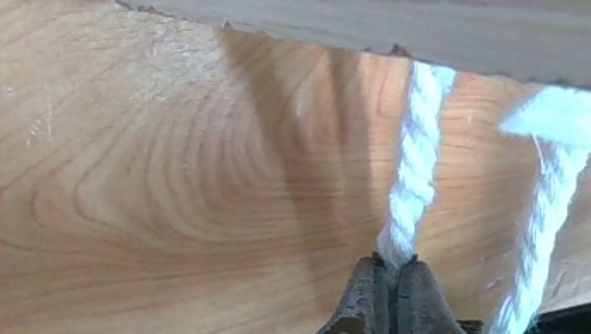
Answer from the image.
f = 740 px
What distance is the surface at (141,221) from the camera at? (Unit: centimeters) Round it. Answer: The depth is 14 cm.
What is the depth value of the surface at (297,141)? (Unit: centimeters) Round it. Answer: 15 cm from the camera.
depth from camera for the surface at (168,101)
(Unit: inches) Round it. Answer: 5 in from the camera.
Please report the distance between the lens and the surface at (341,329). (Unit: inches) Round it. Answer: Depth: 4 in.
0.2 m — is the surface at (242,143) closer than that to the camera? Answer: yes
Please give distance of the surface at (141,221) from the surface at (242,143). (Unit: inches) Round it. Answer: Around 1 in, point to point.
